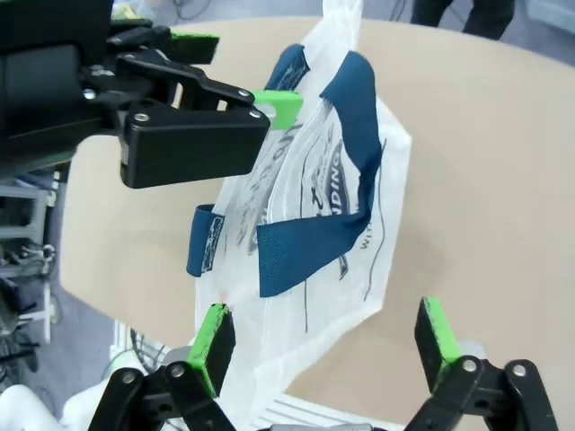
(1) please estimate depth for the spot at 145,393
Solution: 0.08m
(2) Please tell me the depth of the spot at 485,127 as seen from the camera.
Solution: 0.38m
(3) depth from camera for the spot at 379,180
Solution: 0.42m
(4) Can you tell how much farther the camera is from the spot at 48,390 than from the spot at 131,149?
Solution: 1.52m
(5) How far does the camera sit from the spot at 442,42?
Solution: 0.40m
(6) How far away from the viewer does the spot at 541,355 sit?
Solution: 0.34m
